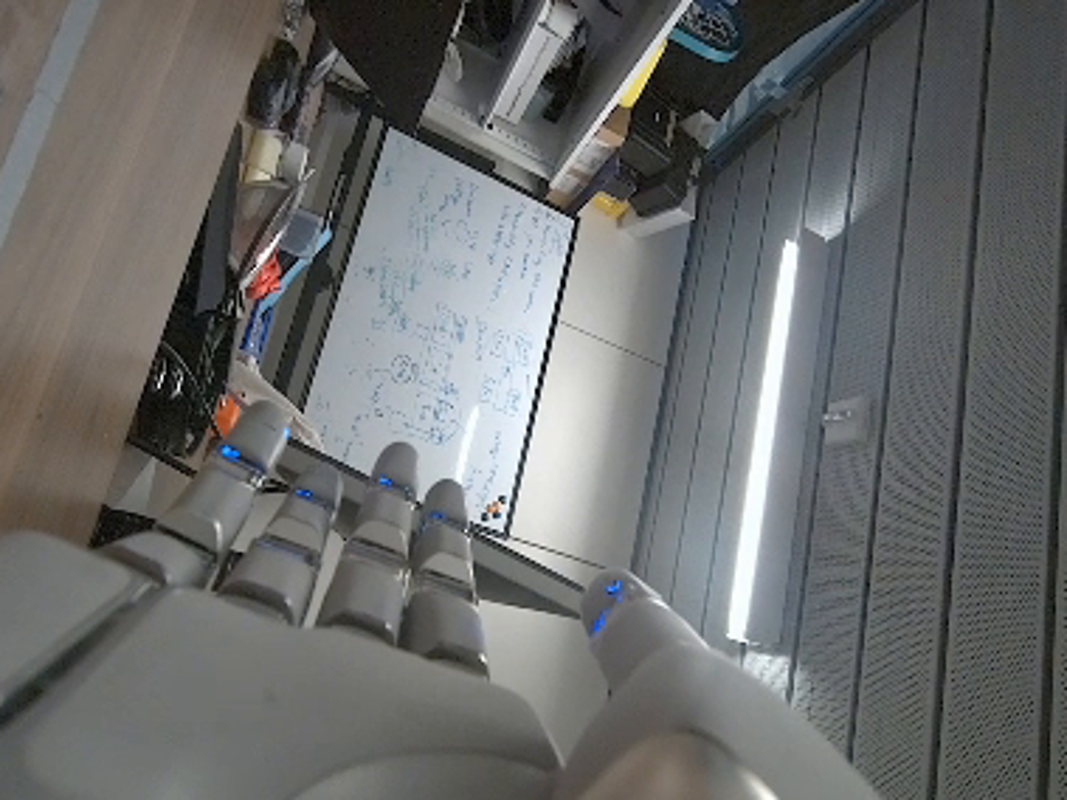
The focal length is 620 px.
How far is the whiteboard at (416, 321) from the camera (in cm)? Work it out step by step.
Actual size: about 72.9 cm
Edges: (339, 298), (544, 359)
Size in the image = sqrt((544 - 339)^2 + (359 - 298)^2) = 214 px
Distance from the camera = focal length * actual size / size in the image = 620 * 72.9 / 214 = 211.2 cm
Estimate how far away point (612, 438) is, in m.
2.584
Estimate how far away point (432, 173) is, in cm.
212.2
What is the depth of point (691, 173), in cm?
251.7
